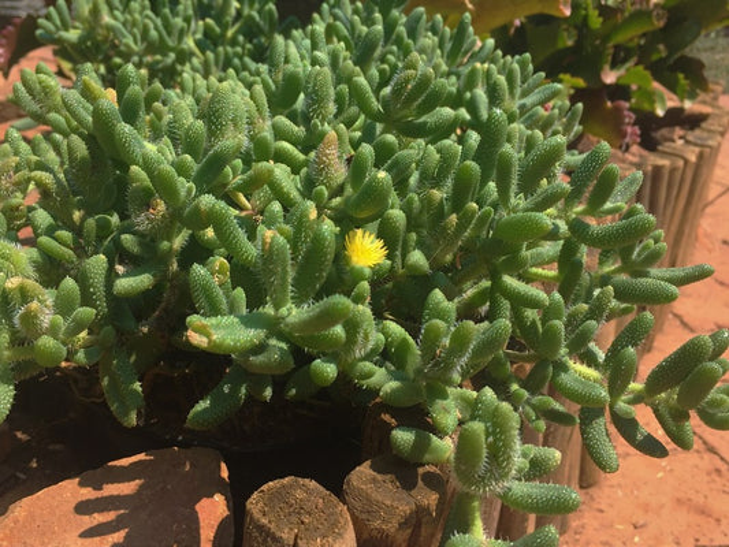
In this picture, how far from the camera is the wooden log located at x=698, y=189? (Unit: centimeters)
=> 108.2
